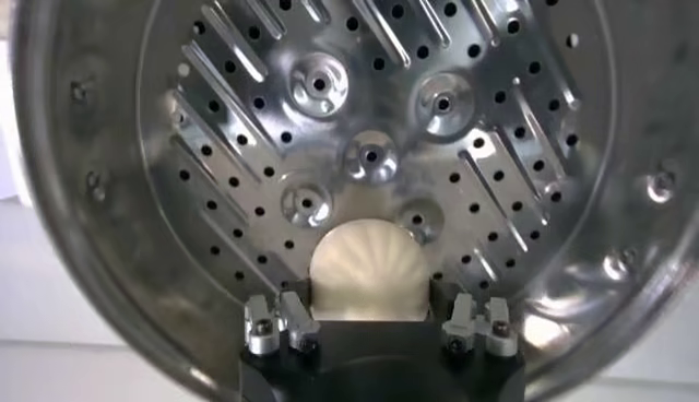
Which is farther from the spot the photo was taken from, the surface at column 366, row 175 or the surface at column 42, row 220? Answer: The surface at column 366, row 175
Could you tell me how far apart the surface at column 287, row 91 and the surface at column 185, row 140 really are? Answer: Roughly 2.7 inches
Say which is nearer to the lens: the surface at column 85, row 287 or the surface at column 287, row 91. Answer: The surface at column 85, row 287
